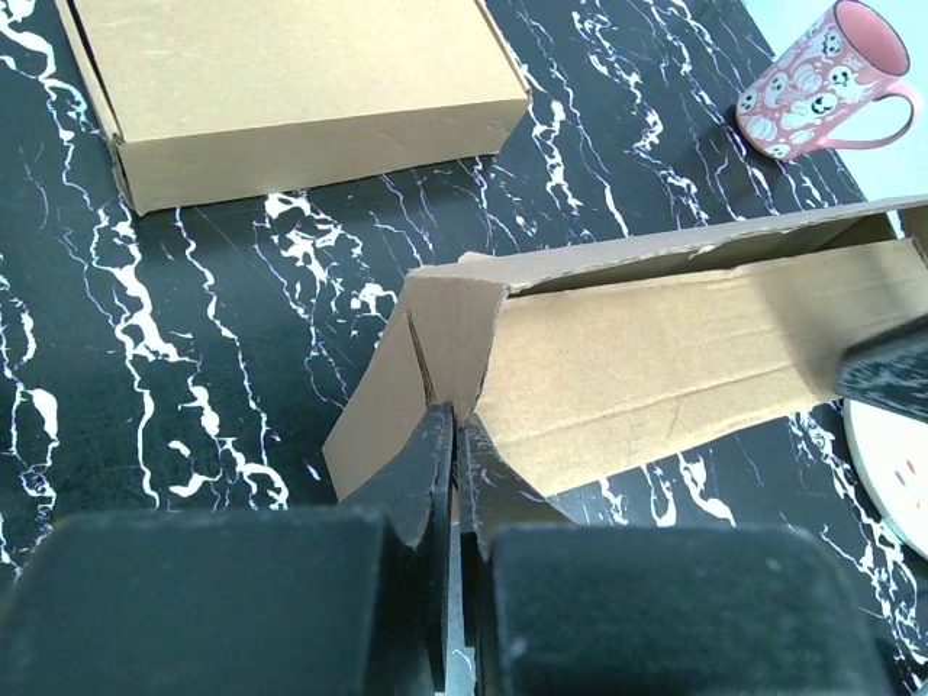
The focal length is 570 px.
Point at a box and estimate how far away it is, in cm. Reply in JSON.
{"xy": [226, 100], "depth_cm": 30.3}
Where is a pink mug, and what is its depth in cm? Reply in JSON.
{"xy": [848, 61], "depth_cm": 47.2}
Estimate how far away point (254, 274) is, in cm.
33.8
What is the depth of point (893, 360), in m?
0.185
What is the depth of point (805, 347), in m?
0.210
